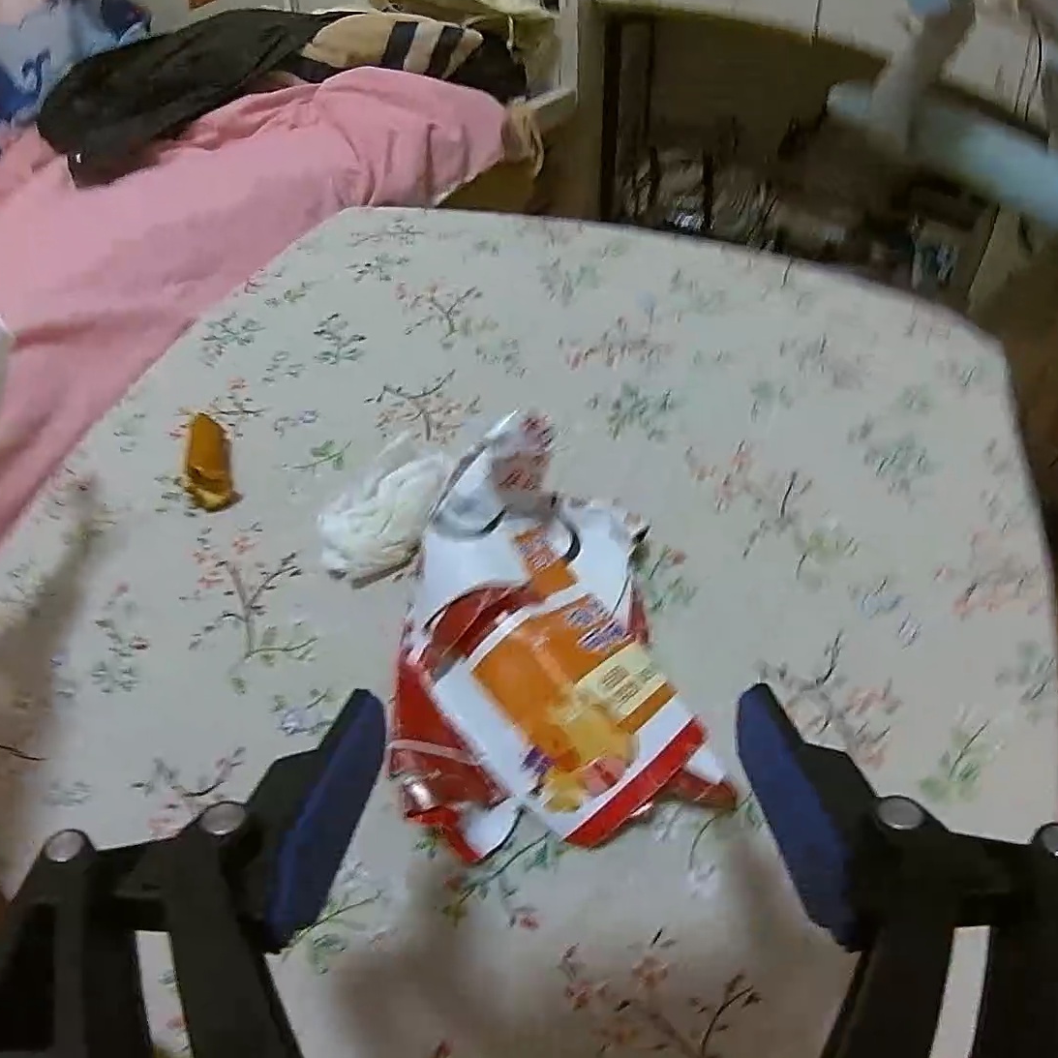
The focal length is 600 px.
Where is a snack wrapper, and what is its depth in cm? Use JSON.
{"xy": [530, 691], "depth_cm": 16.3}
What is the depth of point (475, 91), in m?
0.563
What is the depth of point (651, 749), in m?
0.157
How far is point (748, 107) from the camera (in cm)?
117.9
